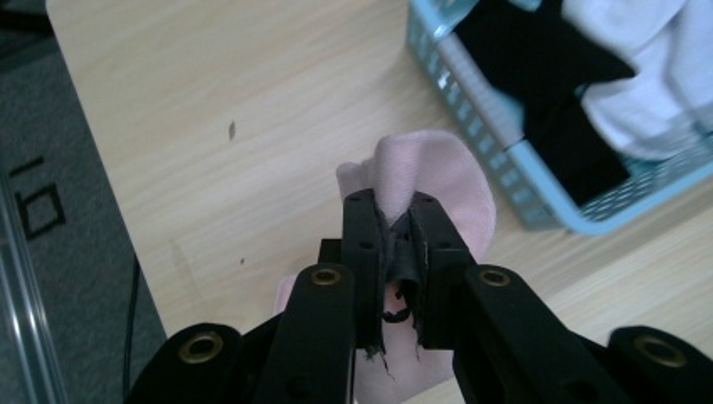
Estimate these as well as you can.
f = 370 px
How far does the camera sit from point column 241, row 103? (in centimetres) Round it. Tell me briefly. From the lens, point column 241, row 103 is about 31 centimetres away.
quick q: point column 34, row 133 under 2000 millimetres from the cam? Yep
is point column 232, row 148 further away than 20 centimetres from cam Yep
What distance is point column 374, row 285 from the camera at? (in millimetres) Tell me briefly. The depth of point column 374, row 285 is 80 millimetres.
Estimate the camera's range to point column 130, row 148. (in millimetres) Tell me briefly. Looking through the camera, point column 130, row 148 is about 310 millimetres away.
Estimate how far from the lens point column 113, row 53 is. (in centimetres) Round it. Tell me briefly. From the viewpoint of this photo, point column 113, row 53 is 33 centimetres away.
